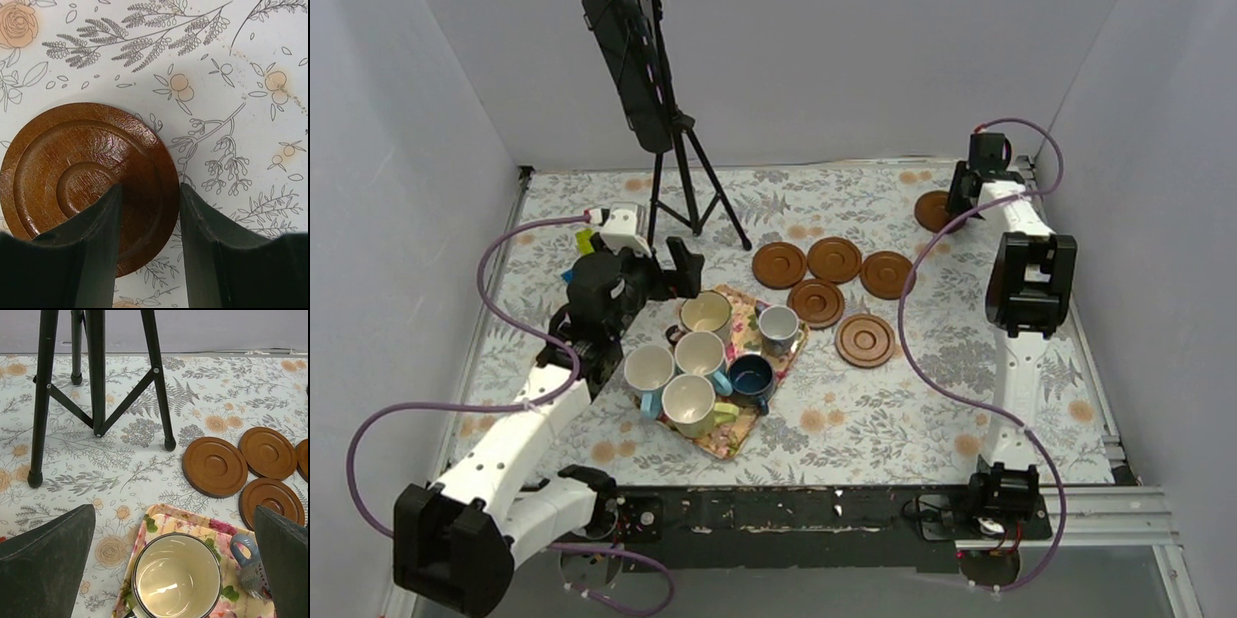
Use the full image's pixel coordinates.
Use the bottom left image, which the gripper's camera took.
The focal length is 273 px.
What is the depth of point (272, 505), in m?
0.433
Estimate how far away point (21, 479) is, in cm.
36.8
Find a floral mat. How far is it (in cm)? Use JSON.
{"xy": [220, 526], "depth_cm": 38.9}
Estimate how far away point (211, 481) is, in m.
0.425
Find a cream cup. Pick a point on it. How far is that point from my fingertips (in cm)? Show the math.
Where the fingertips would meet: pixel (174, 512), depth ≈ 14.9 cm
Cream cup: pixel (177, 579), depth ≈ 34.3 cm
Ahead = object depth − fingertip depth = 34.3 − 14.9 = 19.4 cm
Right of the fingertips ≈ 0.2 cm
Down from the fingertips ≈ 10.9 cm
Straight-line distance = √(ahead² + right² + down²) = √(19.4² + 0.2² + 10.9²) = 22.3 cm
